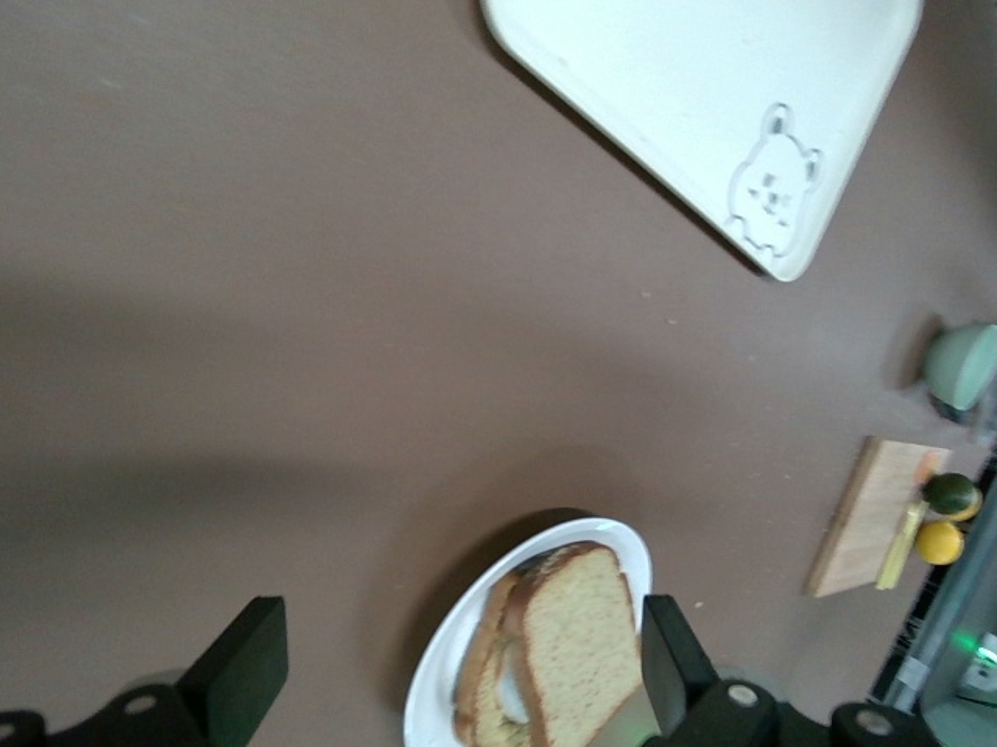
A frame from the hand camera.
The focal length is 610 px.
| shift to point the gripper at the top slice near (580, 655) | Right by 0.064 metres, down by 0.155 metres |
| the plate near (454, 655) left/right of gripper | Left |
| gripper advance to level with the top slice near (580, 655) | 0.248 metres |
| jaw tips to the plate near (454, 655) forward along the approach axis | 0.251 metres |
